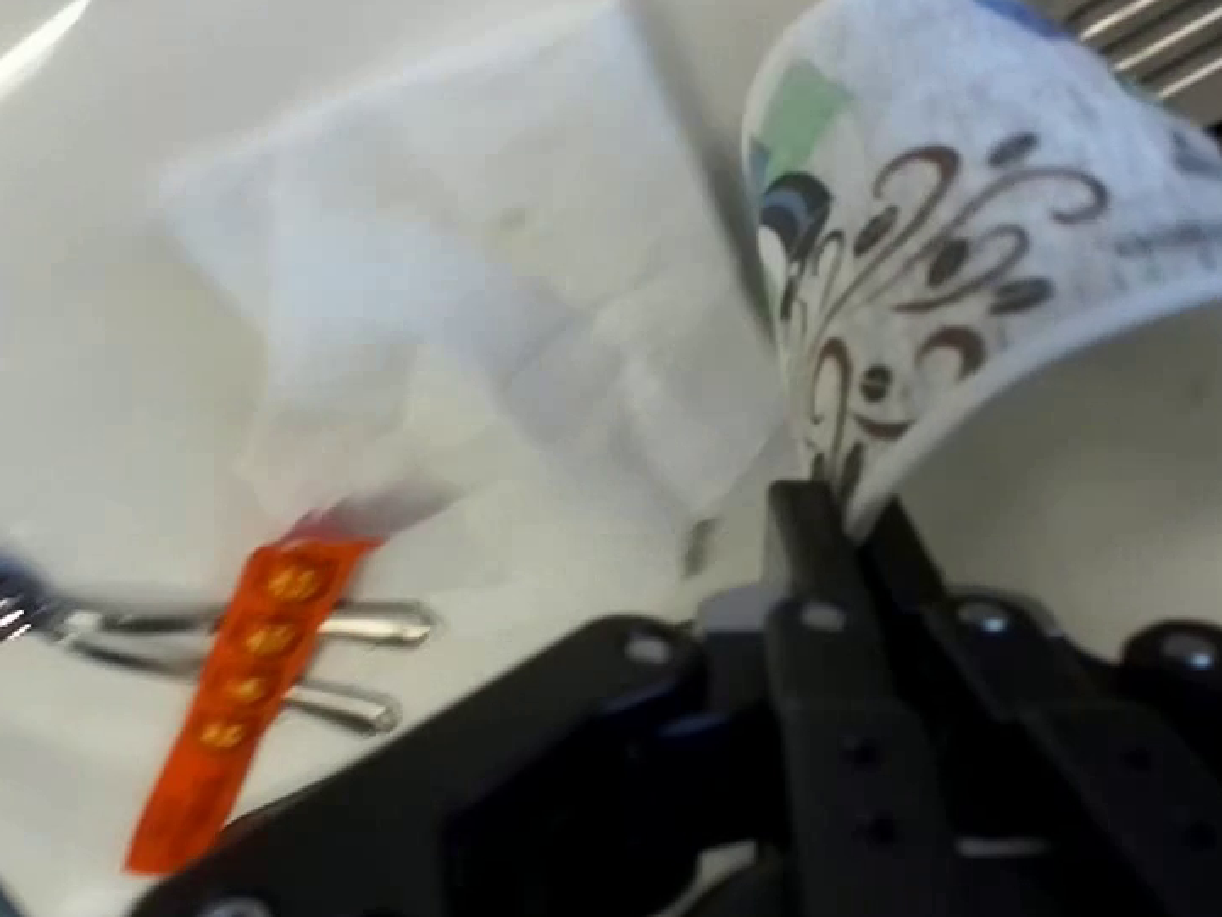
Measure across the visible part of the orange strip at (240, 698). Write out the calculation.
Physical size ~ 2.7 cm
Endpoints: (200, 677), (273, 716)
Size in pixels = sqrt((273 - 200)**2 + (716 - 677)**2) = 83 px
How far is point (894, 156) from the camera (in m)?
0.178
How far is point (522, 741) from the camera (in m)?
0.106
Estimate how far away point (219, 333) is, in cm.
31.9
